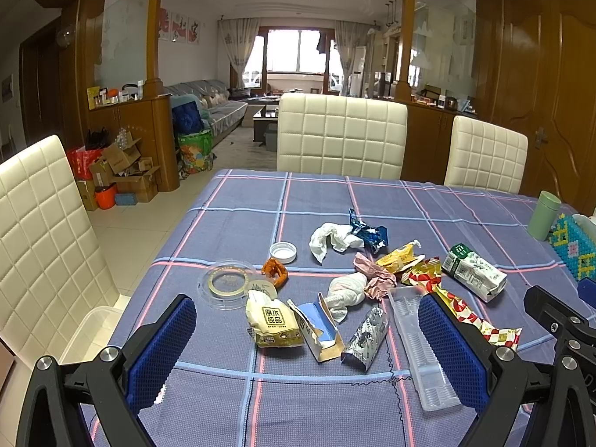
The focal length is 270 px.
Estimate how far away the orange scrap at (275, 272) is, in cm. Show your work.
Physical span ≈ 4.1 cm
Opposite edges: (266, 261), (285, 283)
Apparent span = √((285 − 266)² + (283 − 261)²) = 29 px
Distance = focal length × physical span ÷ apparent span = 270 × 4.1 ÷ 29 = 38.2 cm
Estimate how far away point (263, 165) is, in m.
2.850
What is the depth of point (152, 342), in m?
0.073
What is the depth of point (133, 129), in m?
1.893
